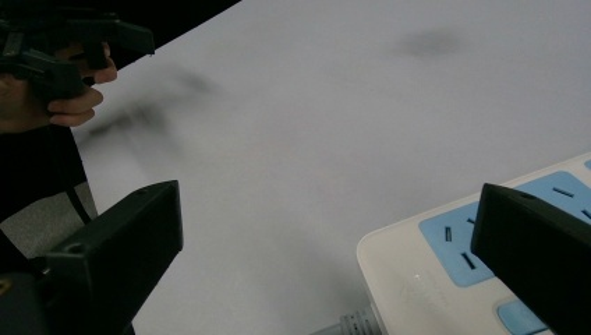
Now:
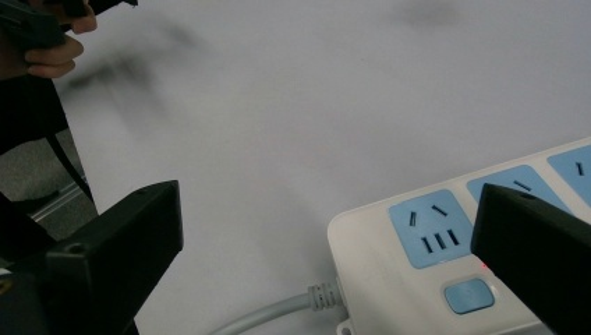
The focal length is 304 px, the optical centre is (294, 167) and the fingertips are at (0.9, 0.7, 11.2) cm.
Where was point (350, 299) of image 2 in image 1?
[389, 324]
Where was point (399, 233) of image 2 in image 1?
[435, 250]
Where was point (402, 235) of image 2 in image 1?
[438, 251]
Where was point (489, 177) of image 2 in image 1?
[525, 186]
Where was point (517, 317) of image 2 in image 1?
out of view
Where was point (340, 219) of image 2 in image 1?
[369, 239]
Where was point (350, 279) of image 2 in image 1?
[387, 303]
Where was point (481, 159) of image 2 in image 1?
[507, 172]
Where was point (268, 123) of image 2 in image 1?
[281, 155]
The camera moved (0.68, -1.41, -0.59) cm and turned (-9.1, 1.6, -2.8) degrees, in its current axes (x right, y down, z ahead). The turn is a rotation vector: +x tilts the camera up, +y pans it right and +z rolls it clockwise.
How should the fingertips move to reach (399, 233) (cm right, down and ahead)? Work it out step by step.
In image 1: (435, 250)
Lens distortion: small
Without the rotation = (435, 250) rotated by (9.1, -1.6, 2.8) degrees = (418, 205)
Shift in y = 205 - 233 = -28 px
Pixels from centre = 205 - 167 = 38 px
Depth = (focal length * move down - pixels from centre * move ahead) / shift = (304 * (-1.41) - 38 * (-0.59)) / (-28) = (-428.64 - (-22.42)) / (-28) = -406.22 / (-28) = 14.5 cm
Right of the camera = (x - centre x) * depth / focal length = (399 - 294) * 14.5 / 304 = 5.0 cm
Down from the camera = (y - centre y) * depth / focal length = (233 - 167) * 14.5 / 304 = 3.1 cm
Offset = (right, down, depth) - fingertips = (5.0, 3.1, 14.5) - (0.9, 0.7, 11.2) = (4.1, 2.4, 3.3) cm
Would closing now pinch that exact spot? no
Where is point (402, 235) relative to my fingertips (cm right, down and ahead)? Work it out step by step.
In image 1: (438, 251)
Lens distortion: small
Without the rotation = (438, 251) rotated by (9.1, -1.6, 2.8) degrees = (420, 206)
Shift in y = 206 - 235 = -29 px
Pixels from centre = 206 - 167 = 39 px
Depth = (focal length * move down - pixels from centre * move ahead) / shift = (304 * (-1.41) - 39 * (-0.59)) / (-29) = (-428.64 - (-23.01)) / (-29) = -405.63 / (-29) = 14.0 cm
Right of the camera = (x - centre x) * depth / focal length = (402 - 294) * 14.0 / 304 = 5.0 cm
Down from the camera = (y - centre y) * depth / focal length = (235 - 167) * 14.0 / 304 = 3.1 cm
Offset = (right, down, depth) - fingertips = (5.0, 3.1, 14.0) - (0.9, 0.7, 11.2) = (4.1, 2.4, 2.8) cm
Would closing now pinch that exact spot? no
